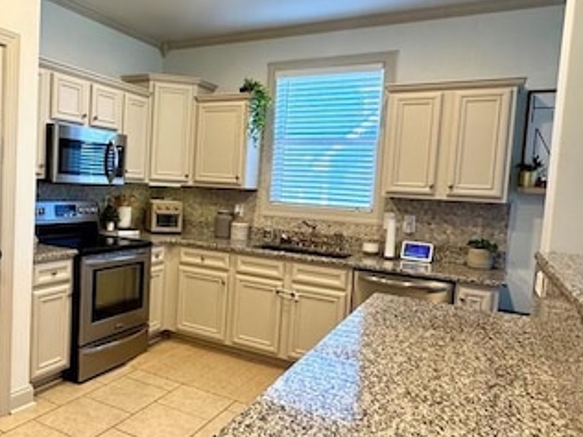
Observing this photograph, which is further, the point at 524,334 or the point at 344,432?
the point at 524,334

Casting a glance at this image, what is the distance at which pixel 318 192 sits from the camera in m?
4.57

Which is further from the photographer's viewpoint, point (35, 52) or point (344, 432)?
point (35, 52)

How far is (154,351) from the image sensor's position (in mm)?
4021

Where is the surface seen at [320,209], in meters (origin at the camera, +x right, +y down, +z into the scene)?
(0.20, -0.08, 4.55)

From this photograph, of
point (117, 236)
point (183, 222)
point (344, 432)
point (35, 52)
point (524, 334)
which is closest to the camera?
point (344, 432)

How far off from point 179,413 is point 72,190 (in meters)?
2.00

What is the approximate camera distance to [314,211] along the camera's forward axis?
4569 mm

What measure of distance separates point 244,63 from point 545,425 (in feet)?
13.5

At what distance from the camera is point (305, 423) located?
107 centimetres

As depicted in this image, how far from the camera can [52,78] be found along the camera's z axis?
318cm

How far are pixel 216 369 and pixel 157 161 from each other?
1864 mm

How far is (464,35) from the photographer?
416cm

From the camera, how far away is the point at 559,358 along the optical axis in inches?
61.7

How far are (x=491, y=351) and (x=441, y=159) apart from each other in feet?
7.95

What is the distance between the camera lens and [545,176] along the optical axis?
3.86 metres

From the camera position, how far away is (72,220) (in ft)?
12.6

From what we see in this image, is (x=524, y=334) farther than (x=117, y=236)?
No

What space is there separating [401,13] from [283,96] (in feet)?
3.68

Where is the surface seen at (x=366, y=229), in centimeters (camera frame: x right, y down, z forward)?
(56, 9, 441)

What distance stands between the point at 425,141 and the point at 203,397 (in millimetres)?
2392

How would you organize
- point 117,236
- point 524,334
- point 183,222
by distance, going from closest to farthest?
point 524,334, point 117,236, point 183,222

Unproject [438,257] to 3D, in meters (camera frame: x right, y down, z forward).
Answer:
(1.04, 0.29, 4.18)
